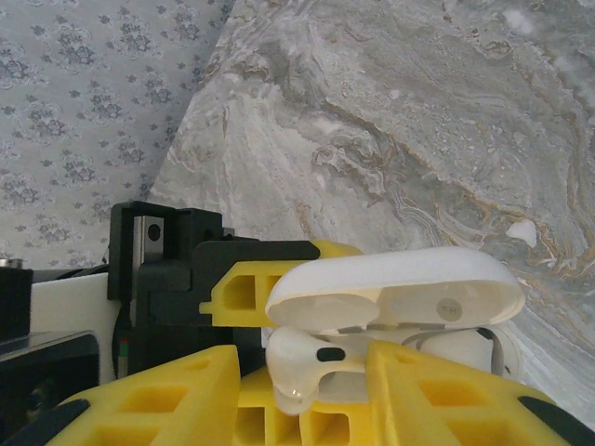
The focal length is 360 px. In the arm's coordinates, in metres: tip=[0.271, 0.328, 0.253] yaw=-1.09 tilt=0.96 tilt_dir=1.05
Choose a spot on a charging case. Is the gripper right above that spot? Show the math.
Charging case: pixel (390, 297)
Going straight down, the gripper lands at: (303, 360)
Error right in the image: about 0.024 m
Error up in the image: about 0.015 m
Image right, in the arm's axes = (cos(yaw), sin(yaw)) = (cos(-1.09), sin(-1.09)) = (0.462, -0.887)
Image up, in the arm's axes = (-sin(yaw), cos(yaw)) = (0.887, 0.462)
Move = error right * image right + error up * image up = 0.024 * (0.462, -0.887) + 0.015 * (0.887, 0.462) = (0.024, -0.014) m
Target = tip + move = (0.271, 0.328) + (0.024, -0.014) = (0.295, 0.314) m
Length of the move = sqrt(0.024^2 + (-0.014)^2) = 0.028 m
Lined up (within 0.02 m)? 0.028 >= 0.02, so no
